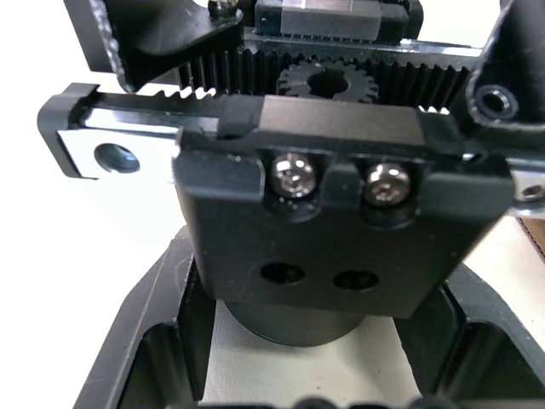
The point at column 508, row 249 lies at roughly 114 mm from the camera.
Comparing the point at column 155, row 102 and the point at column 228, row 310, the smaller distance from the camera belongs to the point at column 155, row 102.
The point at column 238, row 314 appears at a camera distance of 88 mm.
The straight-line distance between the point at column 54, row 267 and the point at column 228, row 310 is 56 mm.
